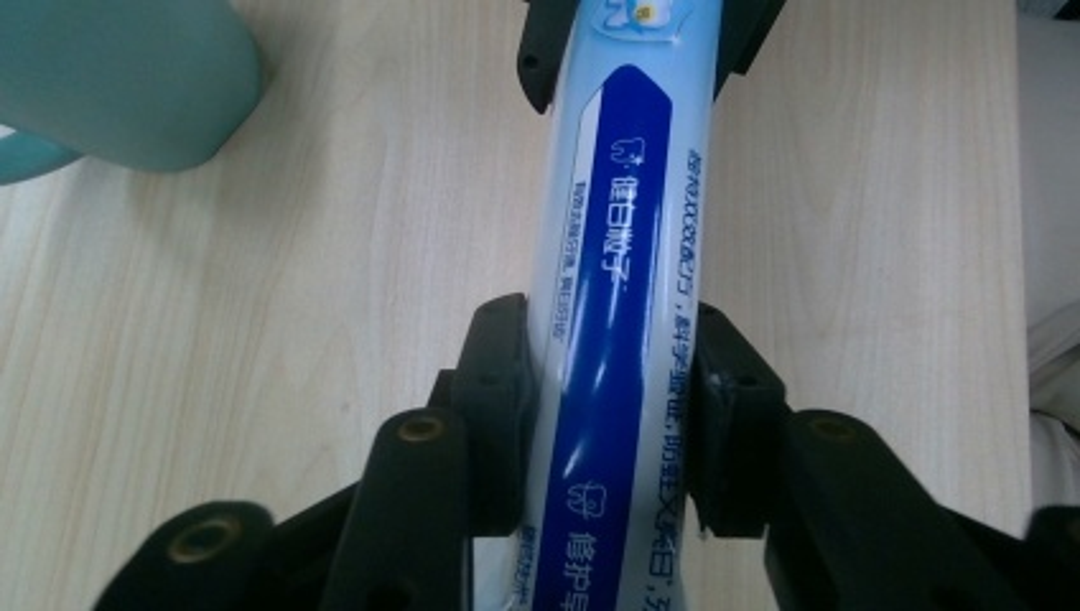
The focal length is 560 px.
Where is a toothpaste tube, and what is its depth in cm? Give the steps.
Position in the image: (612, 299)
Opposite edges: (532, 298), (694, 309)
Apparent size = sqrt((694 - 532)^2 + (309 - 298)^2) = 162 px
Real size ≈ 2.5 cm
Depth = focal length * real size / apparent size = 560 * 2.5 / 162 = 8.6 cm
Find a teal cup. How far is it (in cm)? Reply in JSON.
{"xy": [133, 75], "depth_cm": 15.6}
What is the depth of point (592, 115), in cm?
8.5
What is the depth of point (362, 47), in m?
0.211
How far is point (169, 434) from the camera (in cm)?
19.1
